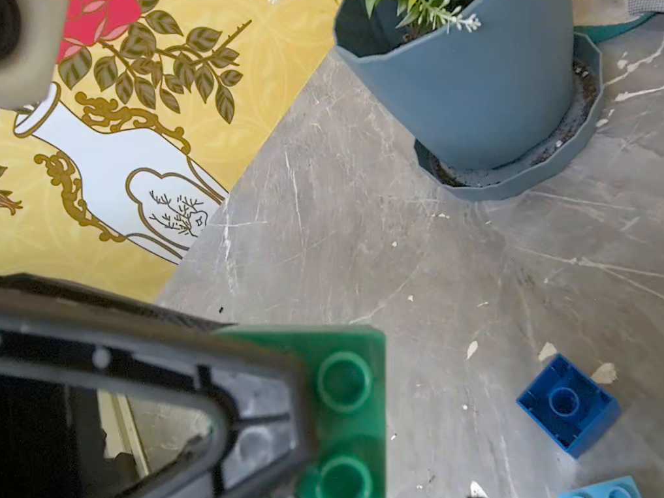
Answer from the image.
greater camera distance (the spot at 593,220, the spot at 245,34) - The spot at 245,34
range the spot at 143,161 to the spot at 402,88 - 399 mm
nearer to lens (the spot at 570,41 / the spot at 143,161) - The spot at 570,41
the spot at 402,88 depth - 251 mm
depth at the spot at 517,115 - 266 mm
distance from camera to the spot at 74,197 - 528 mm
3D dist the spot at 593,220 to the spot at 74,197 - 533 mm
